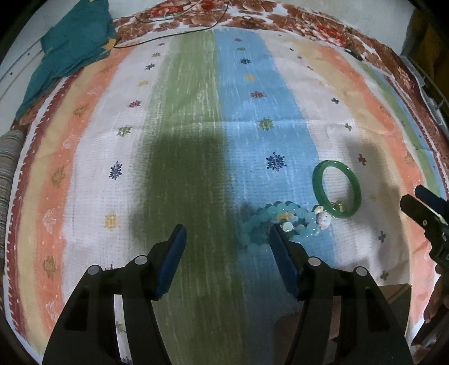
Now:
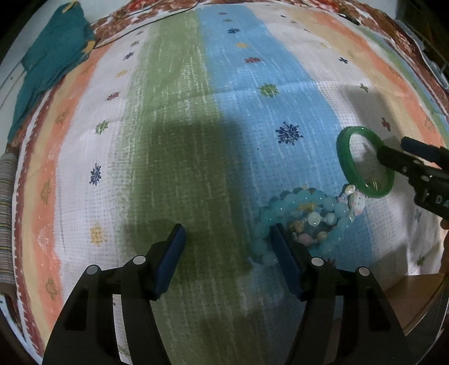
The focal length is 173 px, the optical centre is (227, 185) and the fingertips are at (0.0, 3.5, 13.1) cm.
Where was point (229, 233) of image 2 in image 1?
[223, 229]
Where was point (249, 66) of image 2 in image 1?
[253, 100]
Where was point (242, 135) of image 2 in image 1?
[240, 159]
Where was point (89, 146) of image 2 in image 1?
[111, 145]
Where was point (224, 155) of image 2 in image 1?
[225, 172]
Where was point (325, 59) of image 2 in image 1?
[319, 98]
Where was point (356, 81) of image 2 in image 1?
[342, 120]
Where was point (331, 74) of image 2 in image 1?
[321, 113]
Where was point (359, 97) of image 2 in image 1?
[341, 135]
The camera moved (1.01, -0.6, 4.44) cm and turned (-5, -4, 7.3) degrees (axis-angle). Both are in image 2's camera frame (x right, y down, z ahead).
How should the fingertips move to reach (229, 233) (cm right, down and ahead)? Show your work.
Match in image 1: (223, 229)
Lens distortion: small
With the camera's turn undone = (223, 229) rotated by (5, 4, -7.3) degrees = (240, 213)
Shift in y = 213 − 233 = -20 px
Pixels from centre = 213 − 185 = 28 px
Depth = (focal length × move down − pixels from centre × move ahead) ÷ shift = (173 × (-0.6) − 28 × 4.44) ÷ (-20) = (-103.8 − 124.32) ÷ (-20) = -228.12 ÷ (-20) = 11.4 cm
Right of the camera ≈ 0.2 cm
Down from the camera ≈ 3.3 cm
From the fingertips = (right, down, depth) − fingertips = (0.2, 3.3, 11.4) − (0.0, 3.5, 13.1) = (0.2, -0.2, -1.7) cm
Would closing now pinch that exact spot? yes
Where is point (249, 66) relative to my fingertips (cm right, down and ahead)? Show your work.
Match in image 1: (253, 100)
Lens distortion: too large to triangulate
Depth ≈ 16.8 cm
Right of the camera ≈ 2.5 cm
Down from the camera ≈ -14.1 cm
From the fingertips = (right, down, depth) − fingertips = (2.5, -14.1, 16.8) − (0.0, 3.5, 13.1) = (2.5, -17.6, 3.7) cm
Would closing now pinch that exact spot? no
